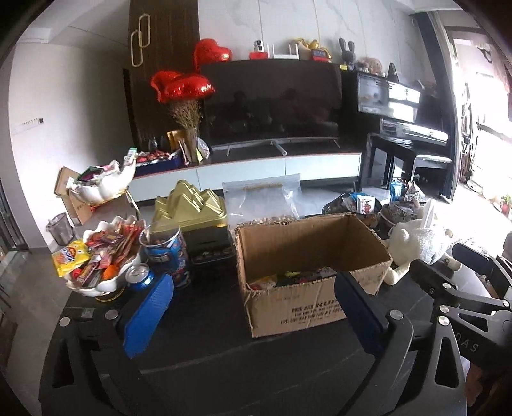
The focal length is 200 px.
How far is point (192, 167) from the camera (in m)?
1.318
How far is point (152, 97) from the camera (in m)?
1.281
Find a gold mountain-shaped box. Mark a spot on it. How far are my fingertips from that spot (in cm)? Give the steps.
Where the fingertips would meet: pixel (253, 268), depth: about 13.1 cm
Gold mountain-shaped box: pixel (194, 210), depth: about 46.9 cm
Ahead = object depth - fingertip depth = 46.9 - 13.1 = 33.8 cm
Right of the fingertips: about -14.5 cm
Down from the fingertips: about -5.3 cm
Distance = sqrt(ahead^2 + right^2 + down^2) = sqrt(33.8^2 + (-14.5)^2 + (-5.3)^2) = 37.2 cm
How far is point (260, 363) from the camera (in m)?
0.268
